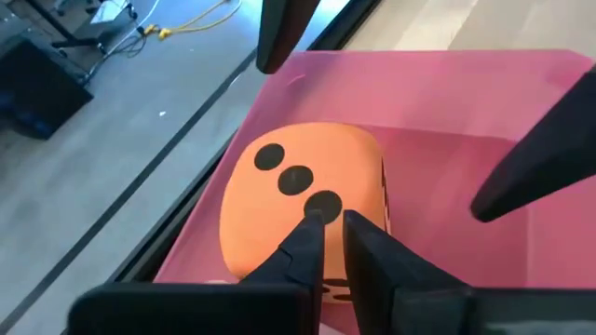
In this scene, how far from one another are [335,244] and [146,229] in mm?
1465

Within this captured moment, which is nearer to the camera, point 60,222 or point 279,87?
point 279,87

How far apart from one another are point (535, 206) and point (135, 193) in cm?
165.1

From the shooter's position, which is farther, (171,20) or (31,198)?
(171,20)

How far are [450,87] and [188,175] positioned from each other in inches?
56.60

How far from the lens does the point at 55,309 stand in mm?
1277

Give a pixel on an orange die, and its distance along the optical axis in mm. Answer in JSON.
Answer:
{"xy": [298, 206], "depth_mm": 133}

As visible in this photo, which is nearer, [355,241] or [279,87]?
[355,241]

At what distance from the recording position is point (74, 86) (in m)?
2.058

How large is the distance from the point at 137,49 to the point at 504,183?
279.0 centimetres

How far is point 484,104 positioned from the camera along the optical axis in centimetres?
20.4

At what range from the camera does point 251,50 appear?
1.896 meters

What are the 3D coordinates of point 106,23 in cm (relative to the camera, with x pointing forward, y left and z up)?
(247.6, 161.1, 121.7)

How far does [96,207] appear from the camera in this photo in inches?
60.49

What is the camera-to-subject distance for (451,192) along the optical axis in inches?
8.46

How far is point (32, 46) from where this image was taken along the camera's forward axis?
1.846 metres

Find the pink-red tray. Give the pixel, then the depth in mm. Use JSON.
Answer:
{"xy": [447, 88], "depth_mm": 203}

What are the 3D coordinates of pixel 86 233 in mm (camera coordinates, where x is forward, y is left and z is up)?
(1464, 1053, -310)

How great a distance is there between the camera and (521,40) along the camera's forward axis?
0.275 meters
